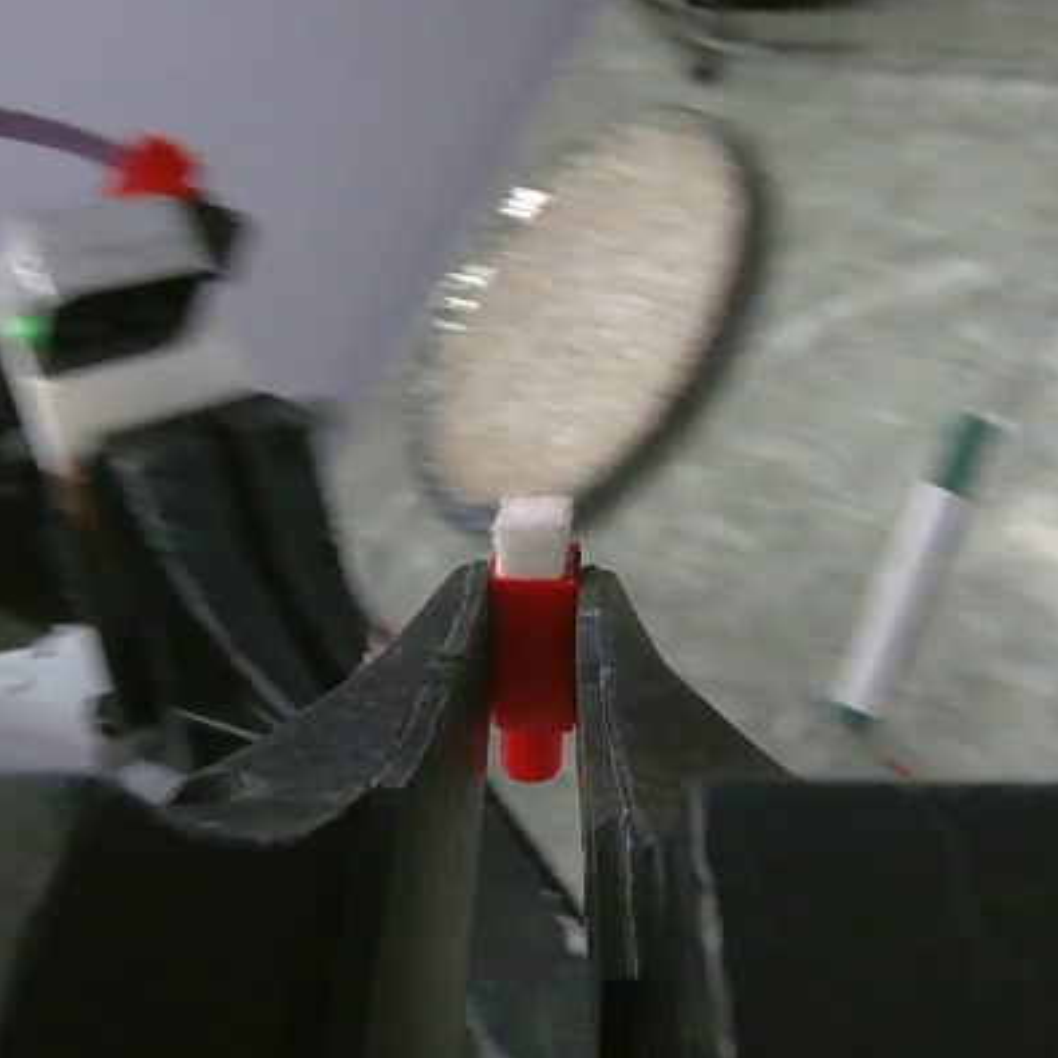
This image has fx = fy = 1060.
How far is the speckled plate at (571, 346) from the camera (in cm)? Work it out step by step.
Physical size ≈ 26.6 cm
Edges: (445, 512), (724, 129)
Size in the image = √((724 − 445)² + (512 − 129)²) = 474 px
Depth = focal length × physical size / size in the image = 1060 × 26.6 / 474 = 59.5 cm
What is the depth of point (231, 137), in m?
0.74
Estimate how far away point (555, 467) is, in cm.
57.1
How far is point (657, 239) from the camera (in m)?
0.59
